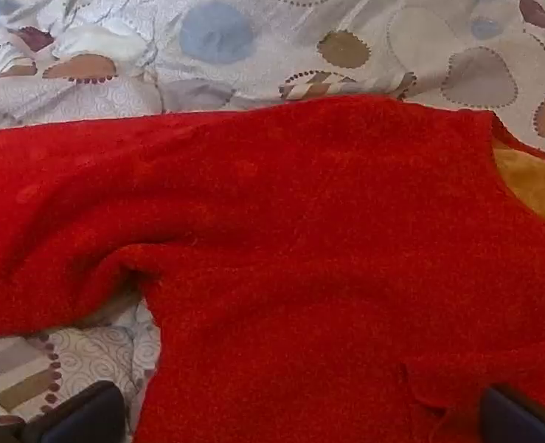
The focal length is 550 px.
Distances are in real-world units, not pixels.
Query: The spot at pixel (200, 372) and the spot at pixel (341, 131): distance?
Result: Approximately 14.0 centimeters.
Query: From the camera, how far is the spot at pixel (165, 355)?
Result: I'd say 14.5 centimeters.
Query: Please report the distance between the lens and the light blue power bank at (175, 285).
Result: The camera can't see the light blue power bank from here.
Query: Does the photo show a patterned quilt?
Result: Yes.
Query: Find a red knit sweater. Give the pixel, then the depth in cm.
Result: (310, 222), 19.2 centimeters
